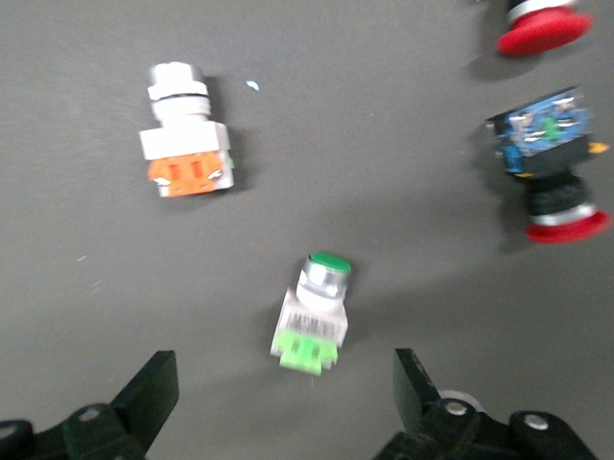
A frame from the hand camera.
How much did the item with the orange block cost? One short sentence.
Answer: I can't tell its price from the photo.
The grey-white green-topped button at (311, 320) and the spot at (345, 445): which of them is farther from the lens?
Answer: The spot at (345, 445)
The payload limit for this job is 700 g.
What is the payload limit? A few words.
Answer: 700 g
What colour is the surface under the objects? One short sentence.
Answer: The surface is grey.
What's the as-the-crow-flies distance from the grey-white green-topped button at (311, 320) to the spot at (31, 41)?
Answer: 21.2 cm
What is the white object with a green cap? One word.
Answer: Button
